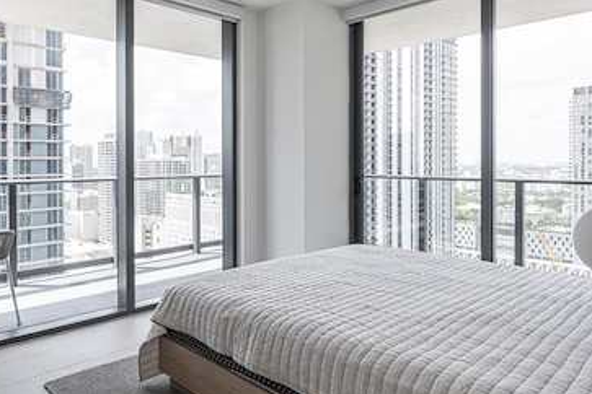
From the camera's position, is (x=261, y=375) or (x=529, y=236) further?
(x=529, y=236)

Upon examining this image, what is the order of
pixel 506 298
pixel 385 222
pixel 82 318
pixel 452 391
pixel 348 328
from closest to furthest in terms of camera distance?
pixel 452 391, pixel 348 328, pixel 506 298, pixel 82 318, pixel 385 222

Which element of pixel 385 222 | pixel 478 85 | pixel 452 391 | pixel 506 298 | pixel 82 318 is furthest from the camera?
pixel 385 222

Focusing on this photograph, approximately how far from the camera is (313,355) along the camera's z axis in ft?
5.72

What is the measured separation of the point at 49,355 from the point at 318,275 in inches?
69.3

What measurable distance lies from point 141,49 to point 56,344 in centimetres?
253

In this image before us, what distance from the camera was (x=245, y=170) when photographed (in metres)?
4.43

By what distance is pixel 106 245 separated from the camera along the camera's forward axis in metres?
4.54

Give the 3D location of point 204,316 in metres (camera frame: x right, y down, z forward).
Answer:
(-0.44, 0.55, 2.15)

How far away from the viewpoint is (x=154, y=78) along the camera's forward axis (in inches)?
159

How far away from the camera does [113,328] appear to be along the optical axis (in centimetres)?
332

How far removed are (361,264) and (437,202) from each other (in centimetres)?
188

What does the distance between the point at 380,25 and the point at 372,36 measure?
13 centimetres

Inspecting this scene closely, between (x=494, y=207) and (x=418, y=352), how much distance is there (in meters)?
2.63

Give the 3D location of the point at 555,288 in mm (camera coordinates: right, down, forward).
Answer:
(1187, 421, 2481)

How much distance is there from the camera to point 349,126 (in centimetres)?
475

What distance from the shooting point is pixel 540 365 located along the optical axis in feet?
5.24

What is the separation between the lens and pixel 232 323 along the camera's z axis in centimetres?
204

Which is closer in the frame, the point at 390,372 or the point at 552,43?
the point at 390,372

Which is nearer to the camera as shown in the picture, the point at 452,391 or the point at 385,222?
the point at 452,391

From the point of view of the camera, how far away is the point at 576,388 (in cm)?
146

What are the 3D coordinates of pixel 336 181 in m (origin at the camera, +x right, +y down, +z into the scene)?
(0.36, -0.16, 4.62)

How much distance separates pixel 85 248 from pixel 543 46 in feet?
14.3
